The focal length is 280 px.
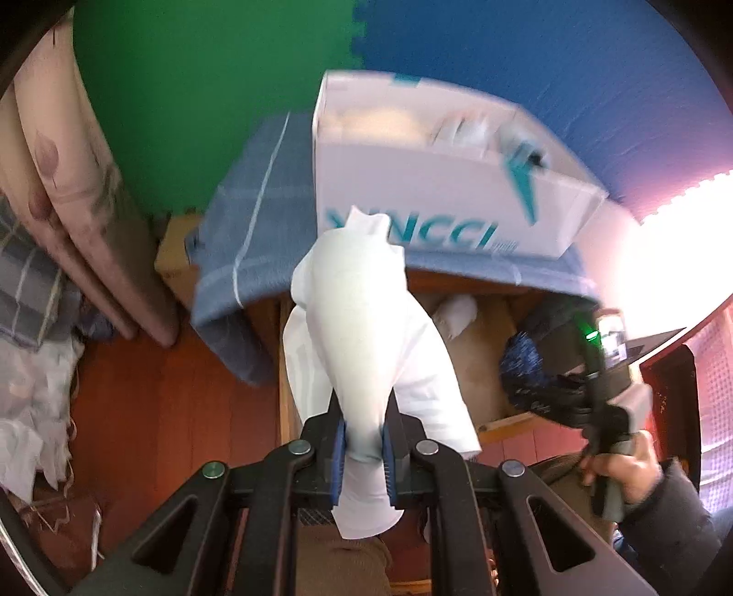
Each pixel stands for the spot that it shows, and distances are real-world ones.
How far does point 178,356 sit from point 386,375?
777mm

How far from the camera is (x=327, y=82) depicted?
0.272 meters

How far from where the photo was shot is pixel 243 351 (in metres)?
0.356

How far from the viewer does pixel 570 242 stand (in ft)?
0.851

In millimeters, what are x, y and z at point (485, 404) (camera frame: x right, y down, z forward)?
(205, 148, 419)

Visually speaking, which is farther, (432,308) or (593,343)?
(432,308)

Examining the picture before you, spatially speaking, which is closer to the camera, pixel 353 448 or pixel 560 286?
pixel 353 448

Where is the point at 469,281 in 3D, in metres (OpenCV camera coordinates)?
(0.131, -0.041, 0.324)

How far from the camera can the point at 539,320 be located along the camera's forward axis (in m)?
0.410

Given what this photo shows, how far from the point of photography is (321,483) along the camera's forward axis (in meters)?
0.065

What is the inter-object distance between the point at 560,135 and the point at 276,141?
0.605 m

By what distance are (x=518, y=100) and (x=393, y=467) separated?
0.650 meters

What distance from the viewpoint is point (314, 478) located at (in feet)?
0.218

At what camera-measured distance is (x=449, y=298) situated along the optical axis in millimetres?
460

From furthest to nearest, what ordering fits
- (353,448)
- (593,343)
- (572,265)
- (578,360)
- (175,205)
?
(175,205), (578,360), (572,265), (593,343), (353,448)

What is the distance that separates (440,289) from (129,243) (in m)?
0.615

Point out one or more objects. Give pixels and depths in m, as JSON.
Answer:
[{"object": "blue checked cloth", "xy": [257, 184], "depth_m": 0.295}, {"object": "white shoe box", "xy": [412, 193], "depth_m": 0.206}]

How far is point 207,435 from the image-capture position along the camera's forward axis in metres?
0.582
